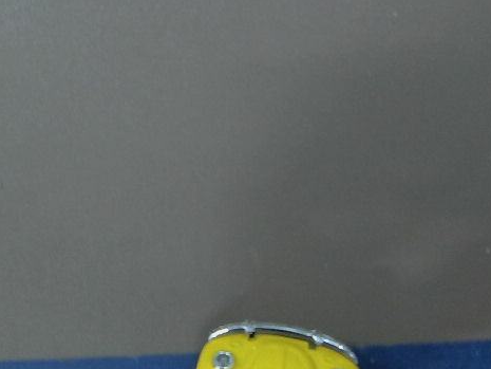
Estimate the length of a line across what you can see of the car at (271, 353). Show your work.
Physical size ≈ 4.6 cm
Edges: (200, 353), (354, 353)
Size in the image = 354 − 200 = 154 px
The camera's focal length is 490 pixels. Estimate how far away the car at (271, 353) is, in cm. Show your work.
Distance from the camera = focal length × physical size / size in the image = 490 × 4.6 / 154 = 14.6 cm
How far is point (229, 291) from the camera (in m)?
0.161
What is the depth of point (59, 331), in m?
0.162
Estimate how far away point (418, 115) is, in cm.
16.5
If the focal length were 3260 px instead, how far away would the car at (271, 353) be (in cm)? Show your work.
Distance from the camera = focal length × physical size / size in the image = 3260 × 4.6 / 154 = 97.4 cm
